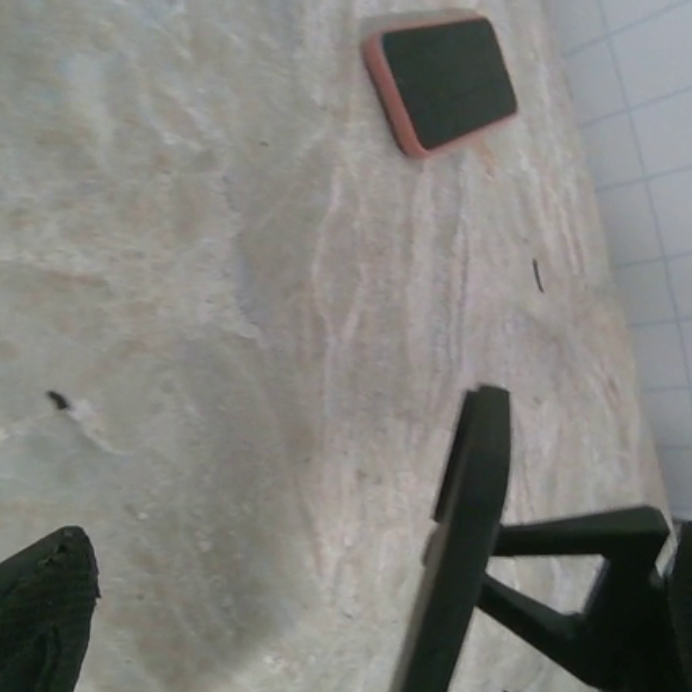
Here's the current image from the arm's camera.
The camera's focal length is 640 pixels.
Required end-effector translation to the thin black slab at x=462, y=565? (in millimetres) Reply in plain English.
17 millimetres to the right, 32 millimetres down and 29 millimetres forward from the fingertips.
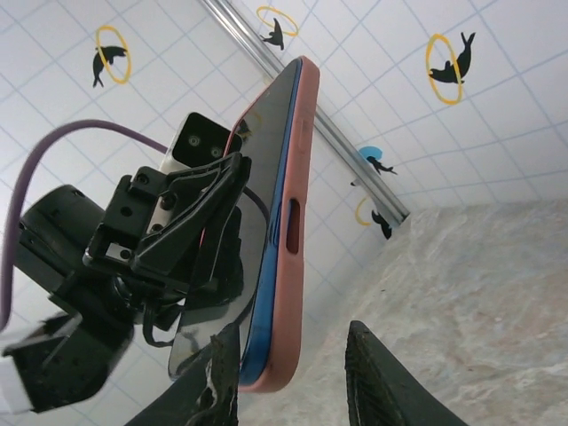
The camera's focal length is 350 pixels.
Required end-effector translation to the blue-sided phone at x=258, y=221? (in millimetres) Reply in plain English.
14 millimetres to the left, 12 millimetres up and 48 millimetres forward from the fingertips.
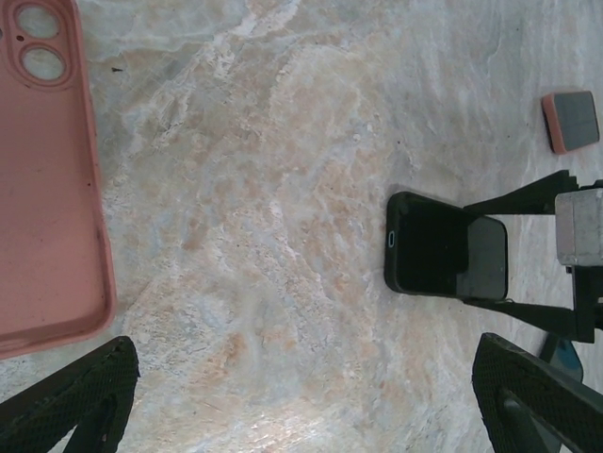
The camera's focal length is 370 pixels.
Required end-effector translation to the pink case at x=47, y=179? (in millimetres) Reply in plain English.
106 millimetres to the left, 21 millimetres up and 73 millimetres forward from the fingertips.
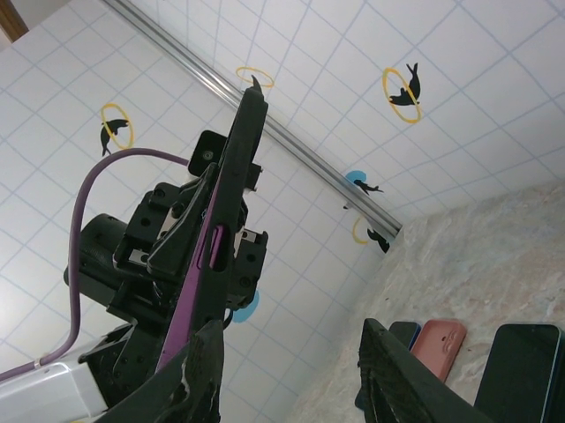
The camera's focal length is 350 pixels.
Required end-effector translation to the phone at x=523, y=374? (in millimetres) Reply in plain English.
224 millimetres to the right, 212 millimetres down and 159 millimetres forward from the fingertips.
